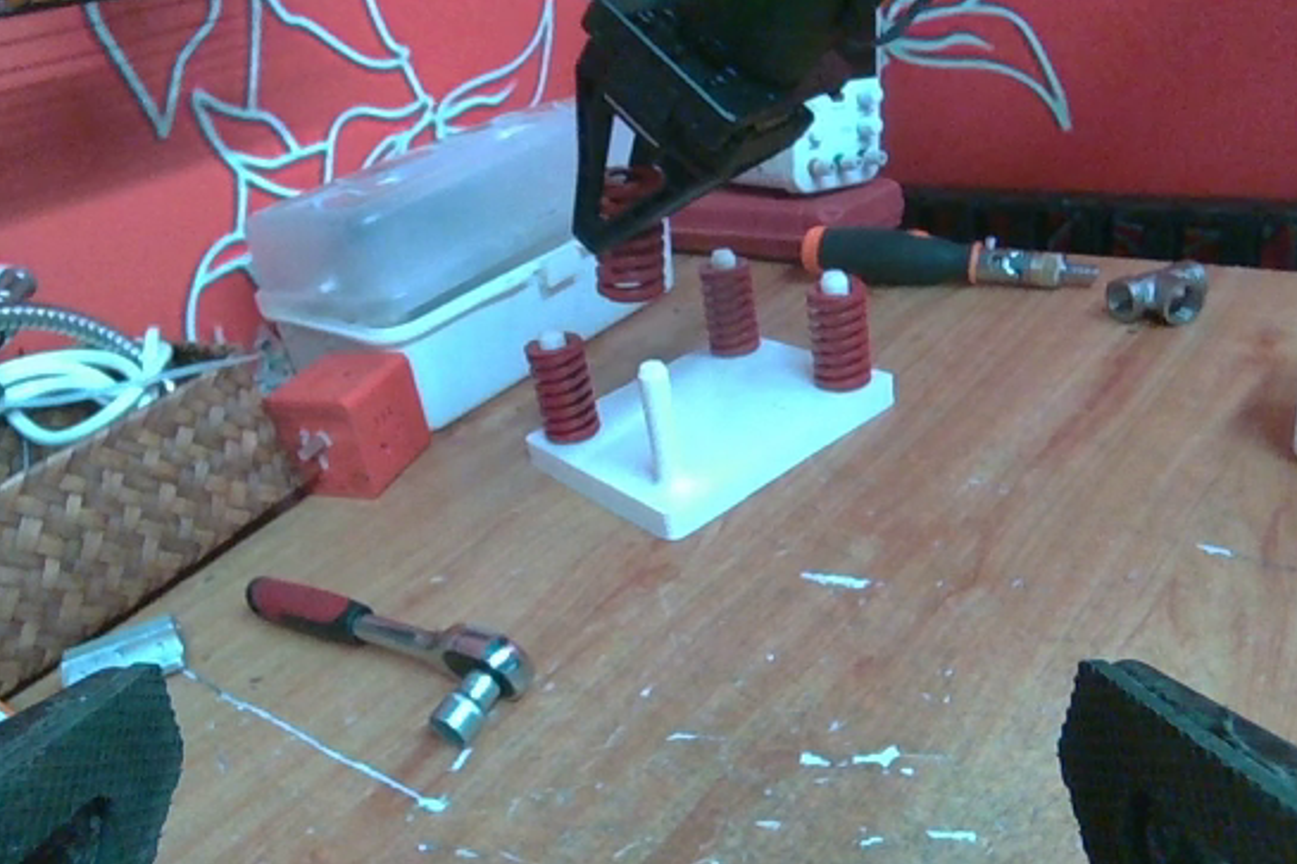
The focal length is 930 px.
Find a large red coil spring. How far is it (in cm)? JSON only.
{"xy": [724, 274], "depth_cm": 51.9}
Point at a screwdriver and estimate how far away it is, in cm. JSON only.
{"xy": [876, 255], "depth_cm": 62.0}
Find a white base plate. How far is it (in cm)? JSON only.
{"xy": [750, 415], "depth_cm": 47.4}
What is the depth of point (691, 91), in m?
0.29
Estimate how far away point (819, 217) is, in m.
0.67
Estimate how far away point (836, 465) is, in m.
0.44
